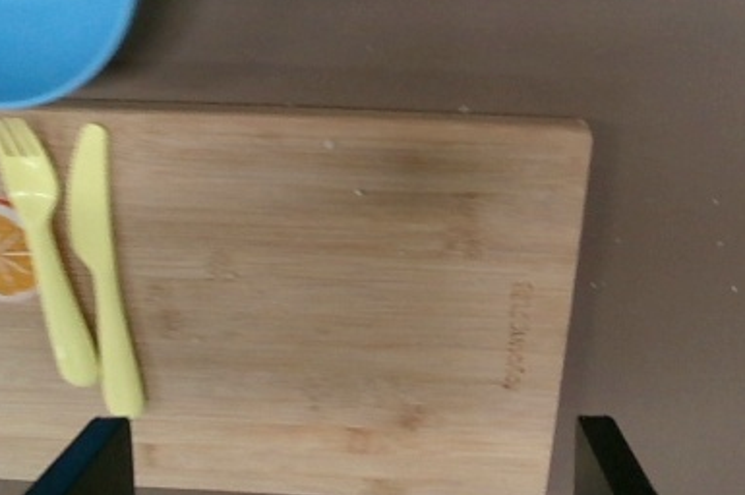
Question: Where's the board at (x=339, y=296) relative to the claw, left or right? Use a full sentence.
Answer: From the hand's current position, the board at (x=339, y=296) is to the left.

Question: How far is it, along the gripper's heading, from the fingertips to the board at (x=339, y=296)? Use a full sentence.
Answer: The along-axis distance from the fingertips to the board at (x=339, y=296) works out to 0.222 metres.

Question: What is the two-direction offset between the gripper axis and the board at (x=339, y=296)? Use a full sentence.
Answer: To center the board at (x=339, y=296) on the tool axis, the gripper moves 0.023 metres to the left and 0.034 metres down.

